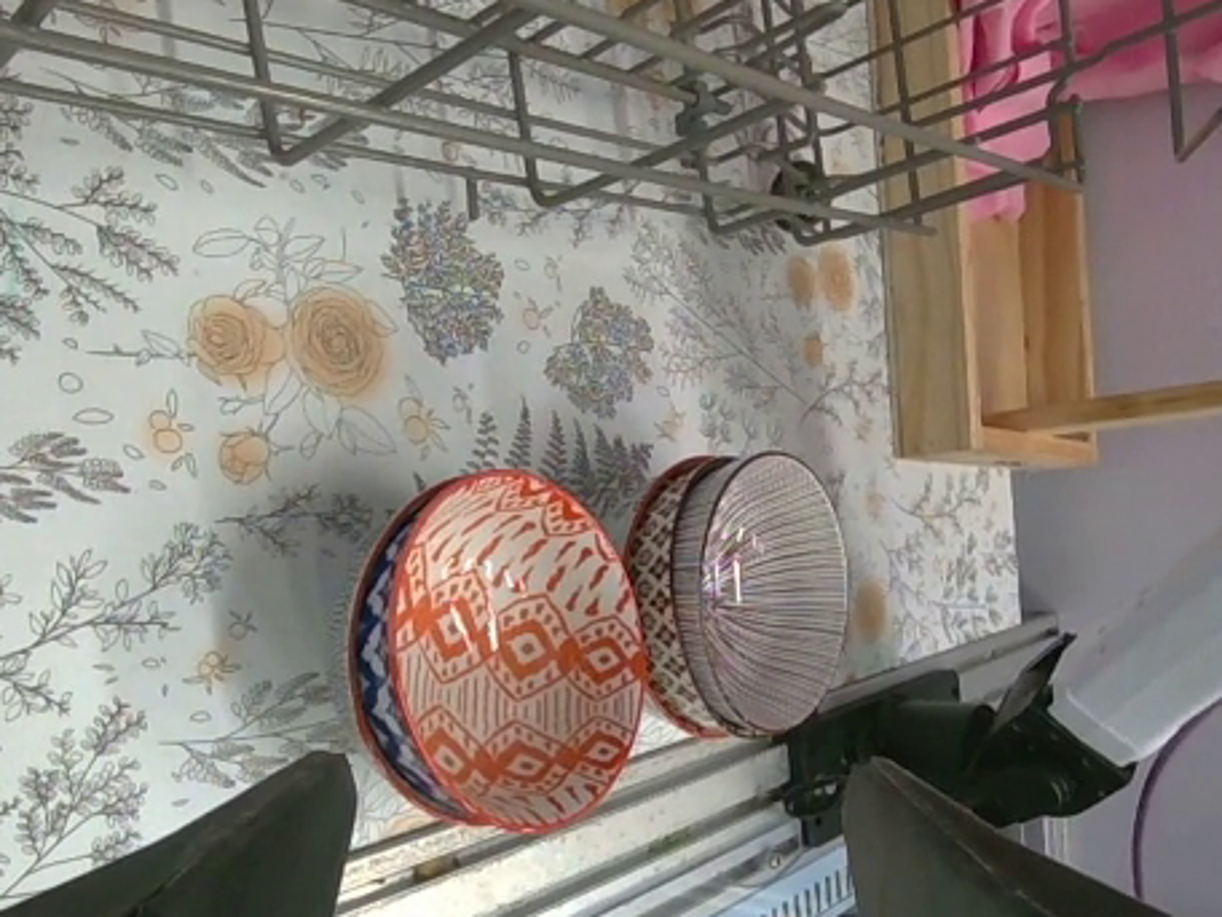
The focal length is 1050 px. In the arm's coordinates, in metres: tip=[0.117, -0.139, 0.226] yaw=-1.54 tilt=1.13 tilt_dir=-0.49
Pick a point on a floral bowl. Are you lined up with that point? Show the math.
Floral bowl: at (679, 703)
Where the gripper would land, going straight down: (49, 686)
Error right in the image ~ 0.207 m
Error up in the image ~ -0.011 m
Image right, in the arm's axes = (cos(yaw), sin(yaw)) = (cos(-1.54), sin(-1.54)) = (0.031, -1.000)
Image up, in the arm's axes = (-sin(yaw), cos(yaw)) = (1.000, 0.031)
Move = error right * image right + error up * image up = 0.207 * (0.031, -1.000) + (-0.011) * (1.000, 0.031) = (-0.005, -0.207) m
New position = tip + move = (0.117, -0.139) + (-0.005, -0.207) = (0.112, -0.346) m
Distance to move = sqrt((-0.005)**2 + (-0.207)**2) = 0.207 m
Lined up (within 0.02 m)? 0.207 >= 0.02, so no
